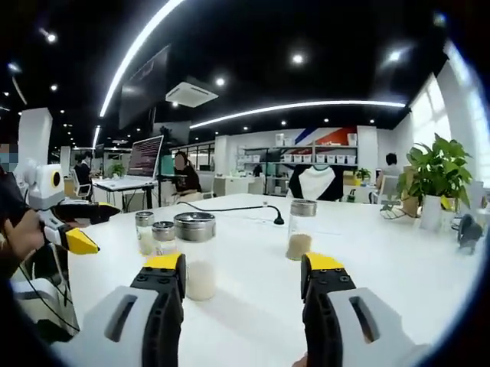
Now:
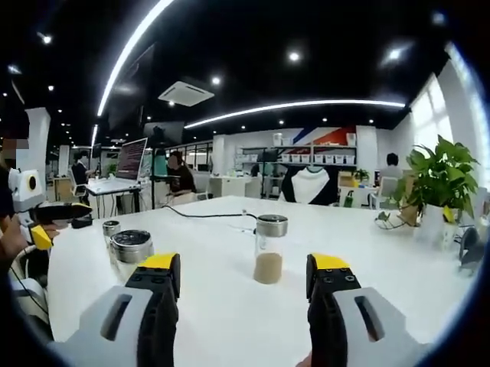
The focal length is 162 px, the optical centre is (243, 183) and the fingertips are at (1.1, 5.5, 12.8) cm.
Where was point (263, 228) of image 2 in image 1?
[297, 209]
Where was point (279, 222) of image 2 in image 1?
[312, 203]
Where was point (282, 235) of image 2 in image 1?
[312, 215]
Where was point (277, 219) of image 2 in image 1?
[309, 202]
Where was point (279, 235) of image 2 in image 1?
[311, 215]
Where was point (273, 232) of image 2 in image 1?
[305, 212]
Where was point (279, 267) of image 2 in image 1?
[307, 249]
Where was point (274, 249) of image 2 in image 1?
[303, 231]
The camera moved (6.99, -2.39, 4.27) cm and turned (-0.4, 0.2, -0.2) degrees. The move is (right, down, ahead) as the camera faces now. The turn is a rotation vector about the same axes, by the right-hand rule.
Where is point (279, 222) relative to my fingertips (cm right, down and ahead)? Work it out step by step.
Match in image 1: (312, 203)
Lens distortion: too large to triangulate
Depth ≈ 24.9 cm
Right of the camera ≈ 5.6 cm
Down from the camera ≈ 6.2 cm
Offset = (right, down, depth) − fingertips = (5.6, 6.2, 24.9) − (1.1, 5.5, 12.8) = (4.5, 0.7, 12.1) cm
Between the fingers? no
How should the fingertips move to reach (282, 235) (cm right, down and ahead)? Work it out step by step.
Match in image 1: (312, 215)
Lens distortion: too large to triangulate
Depth ≈ 25.0 cm
Right of the camera ≈ 6.3 cm
Down from the camera ≈ 8.6 cm
Offset = (right, down, depth) − fingertips = (6.3, 8.6, 25.0) − (1.1, 5.5, 12.8) = (5.2, 3.1, 12.2) cm
Between the fingers? no
